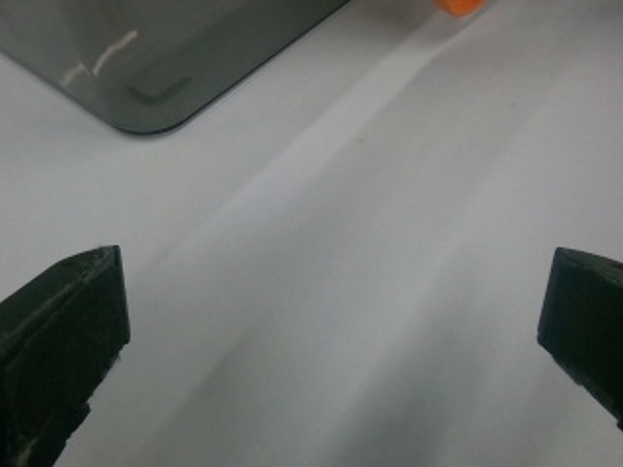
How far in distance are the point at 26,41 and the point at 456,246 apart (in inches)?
7.37

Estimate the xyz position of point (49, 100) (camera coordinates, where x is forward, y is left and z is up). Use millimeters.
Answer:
(181, 116, 59)

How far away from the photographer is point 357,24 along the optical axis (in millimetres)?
220

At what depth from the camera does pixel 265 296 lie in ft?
0.448

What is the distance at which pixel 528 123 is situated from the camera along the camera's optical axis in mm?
185

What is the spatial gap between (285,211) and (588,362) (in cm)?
10.3

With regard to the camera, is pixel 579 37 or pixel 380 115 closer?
pixel 380 115

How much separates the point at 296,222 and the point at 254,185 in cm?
2.3

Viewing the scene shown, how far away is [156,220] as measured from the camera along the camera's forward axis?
0.492 feet

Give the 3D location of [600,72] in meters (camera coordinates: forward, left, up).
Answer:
(0.206, -0.138, 0.077)

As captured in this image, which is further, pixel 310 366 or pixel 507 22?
pixel 507 22

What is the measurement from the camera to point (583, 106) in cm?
19.3

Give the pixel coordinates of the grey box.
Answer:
(146, 59)

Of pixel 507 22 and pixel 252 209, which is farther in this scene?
pixel 507 22

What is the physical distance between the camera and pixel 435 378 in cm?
12.5

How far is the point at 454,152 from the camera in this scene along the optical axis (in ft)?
0.570

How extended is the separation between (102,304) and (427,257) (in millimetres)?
106

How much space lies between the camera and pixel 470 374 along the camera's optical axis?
12.6cm
